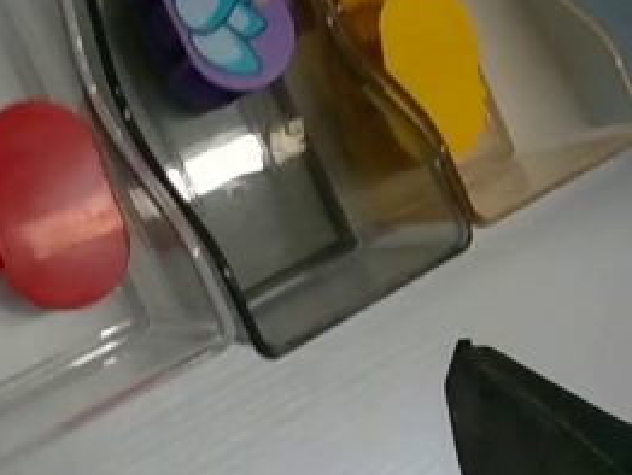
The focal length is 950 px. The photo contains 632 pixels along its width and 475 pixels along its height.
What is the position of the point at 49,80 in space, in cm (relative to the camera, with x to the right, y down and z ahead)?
(-8.9, -5.2, 30.8)

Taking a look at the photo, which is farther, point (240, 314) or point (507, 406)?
point (240, 314)

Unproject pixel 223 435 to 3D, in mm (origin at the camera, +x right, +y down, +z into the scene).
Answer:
(-33, 69, 326)

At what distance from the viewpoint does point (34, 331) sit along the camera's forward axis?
0.984 feet

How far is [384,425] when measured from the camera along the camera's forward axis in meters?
0.35

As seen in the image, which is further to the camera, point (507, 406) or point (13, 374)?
point (13, 374)

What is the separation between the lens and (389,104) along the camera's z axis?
11.95 inches

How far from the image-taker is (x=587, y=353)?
397 mm

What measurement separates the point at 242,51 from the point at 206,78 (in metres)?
0.01

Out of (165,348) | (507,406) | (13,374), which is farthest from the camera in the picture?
(165,348)

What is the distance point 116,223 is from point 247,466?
0.343 feet

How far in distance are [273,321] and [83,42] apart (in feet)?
0.33

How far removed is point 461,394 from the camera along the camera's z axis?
0.15 meters

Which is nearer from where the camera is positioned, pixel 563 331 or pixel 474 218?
pixel 474 218

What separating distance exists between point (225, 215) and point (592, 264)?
16.1 centimetres

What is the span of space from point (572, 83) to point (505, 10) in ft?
0.13

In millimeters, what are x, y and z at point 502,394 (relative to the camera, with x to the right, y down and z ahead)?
(24, 21, 127)

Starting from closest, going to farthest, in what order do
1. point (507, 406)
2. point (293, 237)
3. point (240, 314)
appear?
point (507, 406) < point (240, 314) < point (293, 237)

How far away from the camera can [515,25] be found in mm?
392

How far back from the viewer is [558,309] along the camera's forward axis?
39.2 cm

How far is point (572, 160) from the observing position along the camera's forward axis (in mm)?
330

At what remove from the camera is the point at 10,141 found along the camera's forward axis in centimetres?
26.7

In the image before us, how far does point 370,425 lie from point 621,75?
151 millimetres
